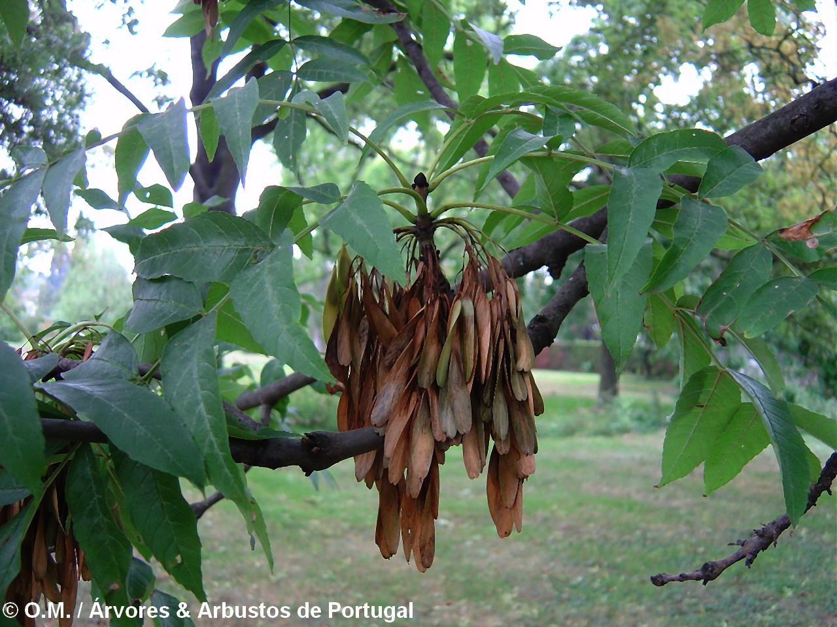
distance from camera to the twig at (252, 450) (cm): 46.8
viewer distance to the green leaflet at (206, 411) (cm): 42.6
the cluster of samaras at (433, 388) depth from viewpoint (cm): 47.4
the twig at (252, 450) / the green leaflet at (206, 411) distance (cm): 4.8
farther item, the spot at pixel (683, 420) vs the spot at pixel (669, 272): spot at pixel (683, 420)
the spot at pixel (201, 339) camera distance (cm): 44.5
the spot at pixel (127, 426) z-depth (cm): 42.0
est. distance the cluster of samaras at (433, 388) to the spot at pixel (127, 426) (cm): 12.9
